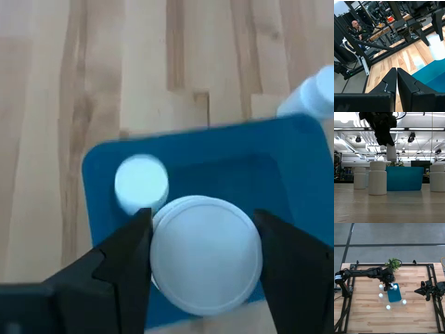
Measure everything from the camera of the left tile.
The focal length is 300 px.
Give me the depth of the cap at (207, 250). around 9.0 cm
In the real world, how wide is the cap at (207, 250)? around 3.4 cm
